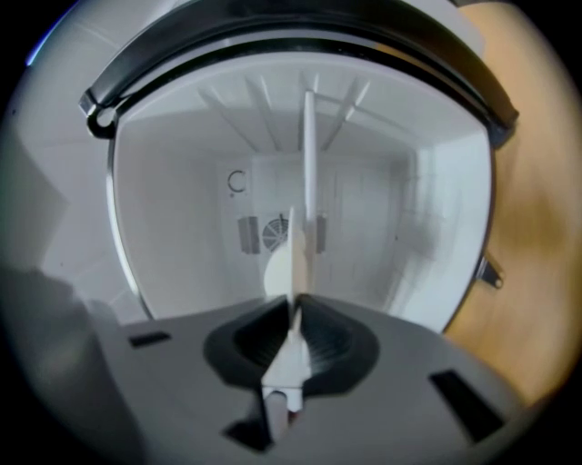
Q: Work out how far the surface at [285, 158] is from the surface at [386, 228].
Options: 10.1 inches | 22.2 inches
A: 10.1 inches
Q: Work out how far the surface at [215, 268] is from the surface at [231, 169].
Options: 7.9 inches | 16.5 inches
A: 7.9 inches
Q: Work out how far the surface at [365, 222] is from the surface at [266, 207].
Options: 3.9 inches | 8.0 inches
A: 8.0 inches
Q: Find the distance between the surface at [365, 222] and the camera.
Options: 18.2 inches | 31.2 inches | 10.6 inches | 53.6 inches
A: 10.6 inches
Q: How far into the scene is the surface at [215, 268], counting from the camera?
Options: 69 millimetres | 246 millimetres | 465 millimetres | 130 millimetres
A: 246 millimetres
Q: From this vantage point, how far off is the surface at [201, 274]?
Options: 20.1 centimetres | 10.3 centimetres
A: 20.1 centimetres
